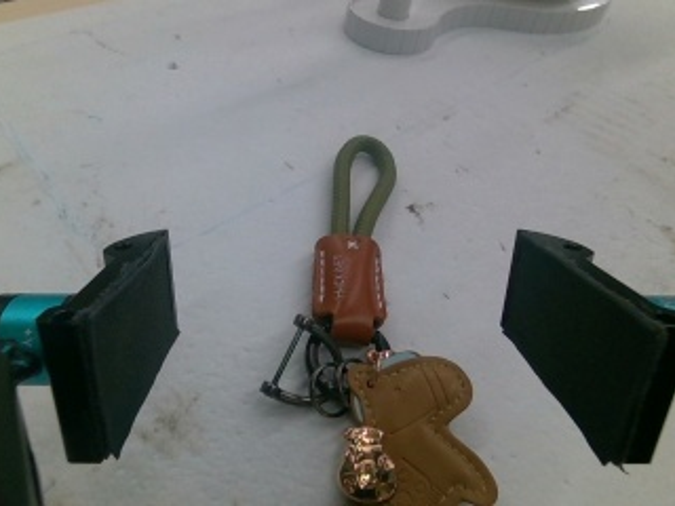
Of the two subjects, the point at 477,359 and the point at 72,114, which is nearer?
the point at 477,359

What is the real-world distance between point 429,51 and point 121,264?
0.266 m

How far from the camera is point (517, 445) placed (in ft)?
0.447

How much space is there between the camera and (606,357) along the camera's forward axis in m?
0.078

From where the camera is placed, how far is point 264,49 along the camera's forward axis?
26.4 cm

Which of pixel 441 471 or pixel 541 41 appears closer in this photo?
pixel 441 471

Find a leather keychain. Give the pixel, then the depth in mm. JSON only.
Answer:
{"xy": [359, 348], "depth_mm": 146}

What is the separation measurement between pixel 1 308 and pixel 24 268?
0.281 feet

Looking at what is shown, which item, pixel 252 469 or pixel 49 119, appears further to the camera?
pixel 49 119

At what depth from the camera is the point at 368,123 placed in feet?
0.753

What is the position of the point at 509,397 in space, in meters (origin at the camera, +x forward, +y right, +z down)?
(0.145, 0.053, 0.045)

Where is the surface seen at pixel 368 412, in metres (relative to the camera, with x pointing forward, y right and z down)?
(0.125, 0.008, 0.043)

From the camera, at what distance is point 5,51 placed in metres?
0.226

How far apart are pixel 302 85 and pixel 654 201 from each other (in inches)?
7.06

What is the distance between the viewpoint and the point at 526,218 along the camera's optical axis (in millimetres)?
201

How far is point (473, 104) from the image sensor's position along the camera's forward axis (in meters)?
0.258

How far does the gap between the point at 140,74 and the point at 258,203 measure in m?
0.112

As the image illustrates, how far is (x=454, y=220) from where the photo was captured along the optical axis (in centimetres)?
19.3
